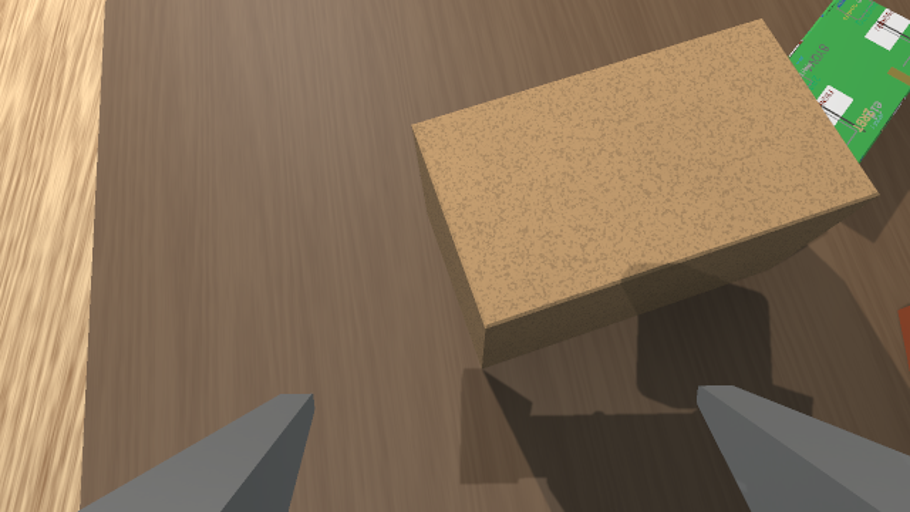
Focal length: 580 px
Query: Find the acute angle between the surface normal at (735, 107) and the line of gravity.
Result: 0 deg
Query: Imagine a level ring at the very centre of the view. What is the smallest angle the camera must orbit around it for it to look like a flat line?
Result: 70 deg
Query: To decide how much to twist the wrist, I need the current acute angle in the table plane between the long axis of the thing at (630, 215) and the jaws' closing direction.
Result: 18 deg
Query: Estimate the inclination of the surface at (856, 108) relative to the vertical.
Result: 90 deg
